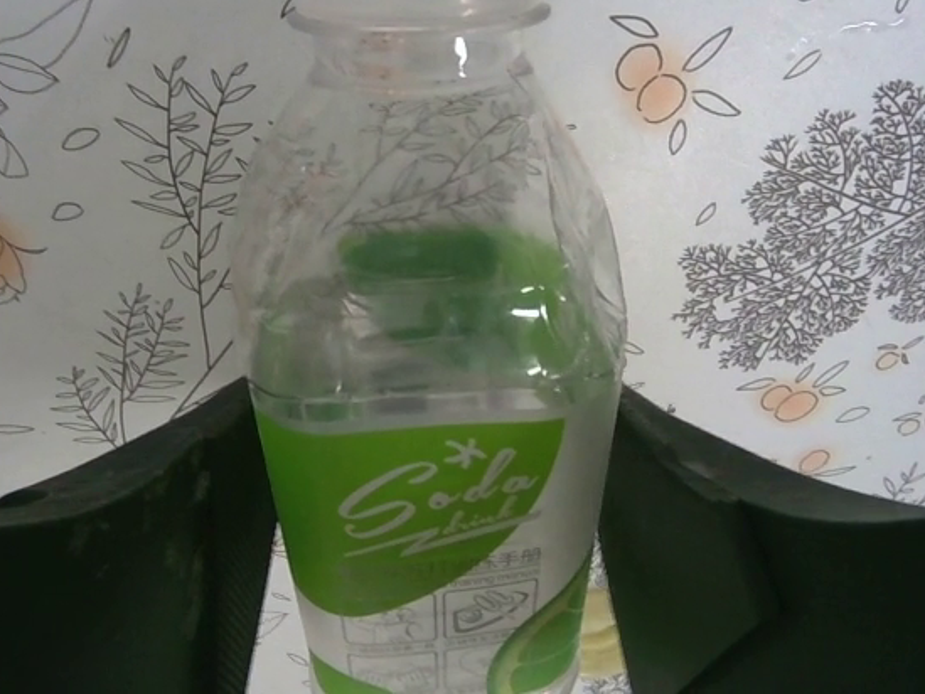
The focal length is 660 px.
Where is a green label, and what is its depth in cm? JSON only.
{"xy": [390, 512], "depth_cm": 9.0}
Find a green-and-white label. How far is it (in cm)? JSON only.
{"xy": [438, 538], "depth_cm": 9.3}
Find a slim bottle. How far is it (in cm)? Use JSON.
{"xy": [430, 298], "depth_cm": 8.4}
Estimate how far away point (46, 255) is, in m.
0.13
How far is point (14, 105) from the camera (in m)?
0.12
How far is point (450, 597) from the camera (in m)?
0.10
